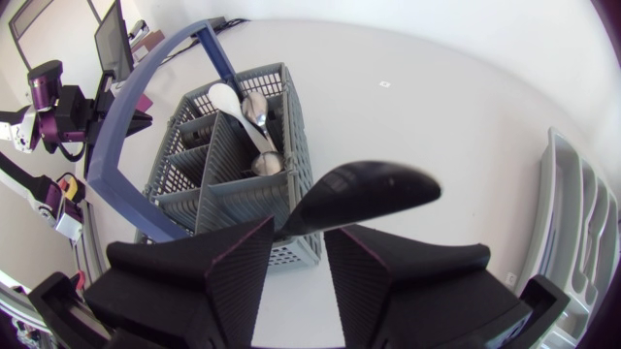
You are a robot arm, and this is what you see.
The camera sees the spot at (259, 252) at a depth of 8.1 cm.
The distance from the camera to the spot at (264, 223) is 8.8 cm.
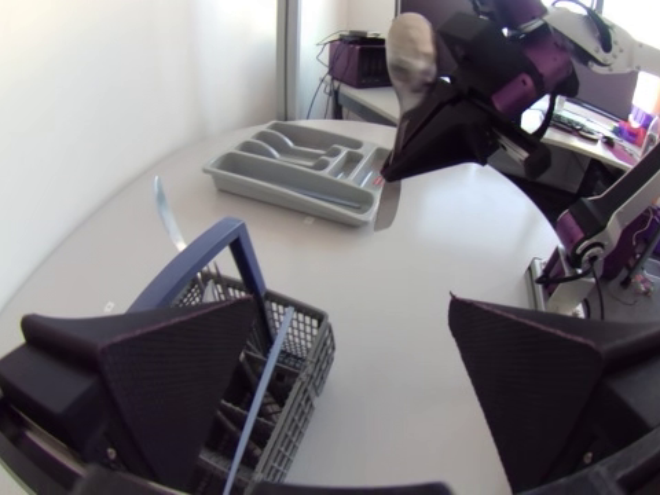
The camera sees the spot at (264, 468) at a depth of 17.4 cm.
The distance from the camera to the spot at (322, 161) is 63.9 cm.
